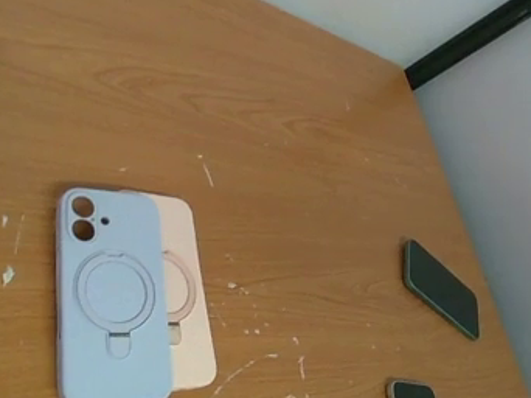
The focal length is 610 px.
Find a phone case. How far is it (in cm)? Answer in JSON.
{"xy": [115, 353], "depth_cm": 39.2}
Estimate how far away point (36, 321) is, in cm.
38.6
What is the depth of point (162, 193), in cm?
51.0
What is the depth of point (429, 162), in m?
0.905
